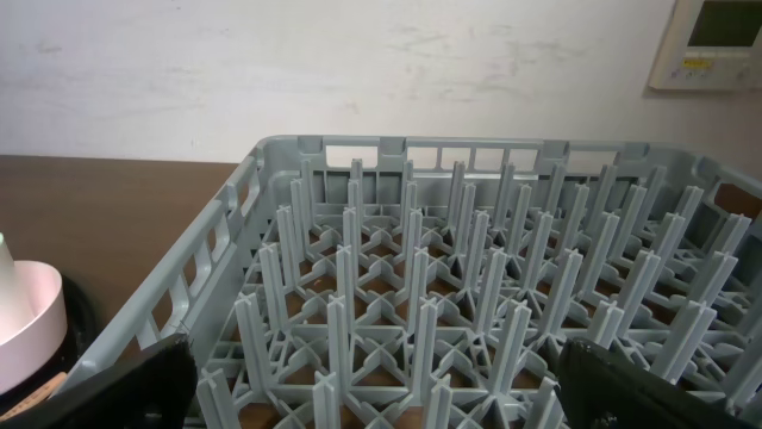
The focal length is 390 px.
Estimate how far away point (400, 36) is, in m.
0.530
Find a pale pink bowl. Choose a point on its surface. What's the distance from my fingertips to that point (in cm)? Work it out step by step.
Where the fingertips would meet: pixel (377, 356), depth ≈ 9.5 cm
Pale pink bowl: pixel (30, 347), depth ≈ 26.8 cm
Forward = object depth - fingertip depth = 26.8 - 9.5 = 17.3 cm
Right of the fingertips ≈ -24.3 cm
Down from the fingertips ≈ 5.8 cm
Total distance = sqrt(forward^2 + right^2 + down^2) = sqrt(17.3^2 + (-24.3)^2 + 5.8^2) = 30.4 cm
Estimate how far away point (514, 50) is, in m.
0.528
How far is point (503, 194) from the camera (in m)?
0.443
